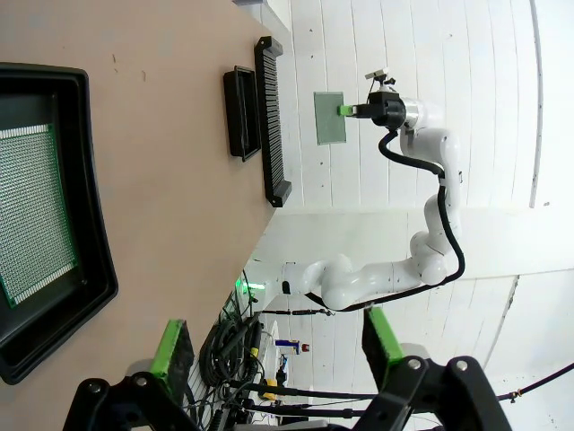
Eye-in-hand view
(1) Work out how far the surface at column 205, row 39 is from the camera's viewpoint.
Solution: Roughly 47.6 centimeters.
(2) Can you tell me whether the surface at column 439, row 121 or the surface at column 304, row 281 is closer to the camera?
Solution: The surface at column 439, row 121 is nearer.
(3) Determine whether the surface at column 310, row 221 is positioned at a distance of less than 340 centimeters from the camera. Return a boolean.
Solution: true
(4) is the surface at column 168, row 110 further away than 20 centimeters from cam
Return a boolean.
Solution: true
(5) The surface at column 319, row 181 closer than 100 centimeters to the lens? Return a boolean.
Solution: false
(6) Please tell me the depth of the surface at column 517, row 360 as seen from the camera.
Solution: It's roughly 228.9 centimeters from the lens.
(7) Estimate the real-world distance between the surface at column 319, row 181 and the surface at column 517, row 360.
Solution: I get 252.9 centimeters.
